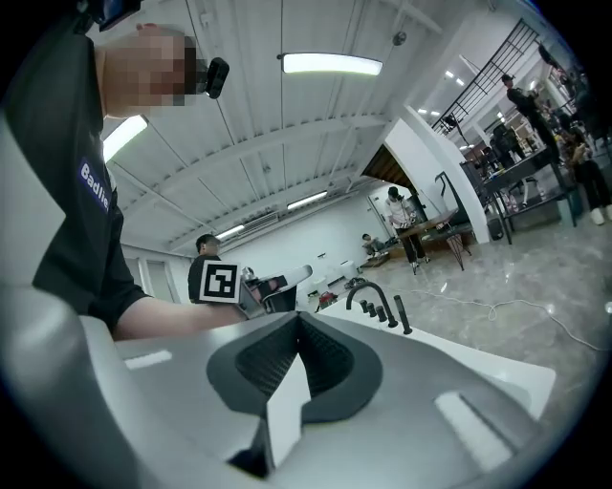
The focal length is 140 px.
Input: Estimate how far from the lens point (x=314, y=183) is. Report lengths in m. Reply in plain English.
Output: From the lens, point (x=314, y=183) is about 3.61 m away.
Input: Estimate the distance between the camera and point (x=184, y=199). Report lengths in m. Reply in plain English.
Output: Point (x=184, y=199) sits 2.09 m from the camera.
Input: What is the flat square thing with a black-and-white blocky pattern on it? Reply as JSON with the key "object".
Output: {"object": "fiducial marker"}
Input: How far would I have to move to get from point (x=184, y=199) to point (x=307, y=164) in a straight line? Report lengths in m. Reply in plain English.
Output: Point (x=184, y=199) and point (x=307, y=164) are 2.55 m apart.
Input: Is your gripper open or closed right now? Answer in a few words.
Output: It looks closed, or nearly so.
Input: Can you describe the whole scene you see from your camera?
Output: I'm looking out over a gripper into a bright, white-walled indoor space with a ribbed ceiling, long lights and a shiny grey floor. A person in a dark top is close by on the left, next to a white table. Several other people are further back, some of them near tables and equipment on the right.
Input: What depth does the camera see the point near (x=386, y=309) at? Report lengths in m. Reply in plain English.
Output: In camera coordinates, the point near (x=386, y=309) has a depth of 0.65 m.
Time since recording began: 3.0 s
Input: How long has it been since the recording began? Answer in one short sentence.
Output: It has been 3.0 s since the recording began.
